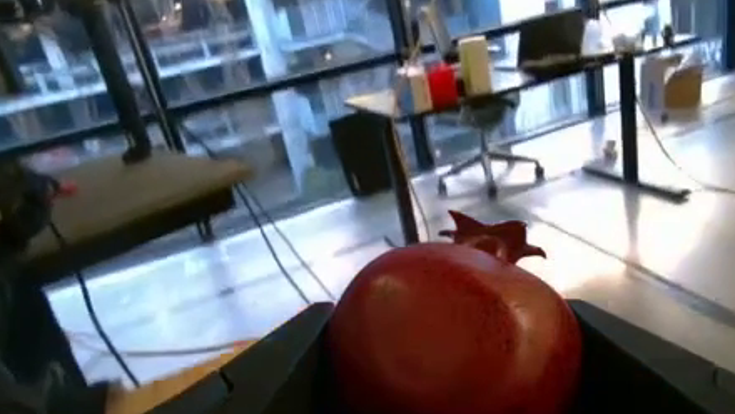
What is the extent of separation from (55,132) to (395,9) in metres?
2.21

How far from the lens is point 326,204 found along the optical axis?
378.7 cm

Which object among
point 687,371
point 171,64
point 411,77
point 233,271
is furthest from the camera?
point 171,64

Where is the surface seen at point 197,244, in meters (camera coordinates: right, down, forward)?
(-1.121, 0.253, 3.673)

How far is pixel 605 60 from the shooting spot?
235.6cm

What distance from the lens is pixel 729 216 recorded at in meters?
2.35

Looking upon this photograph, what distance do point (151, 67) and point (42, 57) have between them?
57.1 centimetres

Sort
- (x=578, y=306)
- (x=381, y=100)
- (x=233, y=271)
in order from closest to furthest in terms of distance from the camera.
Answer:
(x=578, y=306), (x=381, y=100), (x=233, y=271)

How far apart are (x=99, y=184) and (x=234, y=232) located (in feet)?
8.90

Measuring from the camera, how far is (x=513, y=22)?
3773 millimetres

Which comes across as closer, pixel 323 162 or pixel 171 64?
pixel 171 64

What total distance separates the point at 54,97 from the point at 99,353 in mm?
1613

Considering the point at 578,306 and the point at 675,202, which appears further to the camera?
the point at 675,202

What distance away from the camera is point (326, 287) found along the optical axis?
264.7 centimetres

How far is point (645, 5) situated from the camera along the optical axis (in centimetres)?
413.9

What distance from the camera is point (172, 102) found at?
346.4 centimetres

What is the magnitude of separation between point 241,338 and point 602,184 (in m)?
2.12

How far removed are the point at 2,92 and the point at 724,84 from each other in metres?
5.08

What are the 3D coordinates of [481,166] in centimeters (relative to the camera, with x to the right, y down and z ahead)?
(74.4, -26.3, 347.7)

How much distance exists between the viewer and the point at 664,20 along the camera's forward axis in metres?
4.22

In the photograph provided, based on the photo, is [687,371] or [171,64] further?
[171,64]

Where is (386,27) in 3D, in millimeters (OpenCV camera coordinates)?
(132, -1180, 3605)

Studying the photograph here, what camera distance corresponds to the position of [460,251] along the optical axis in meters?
0.09
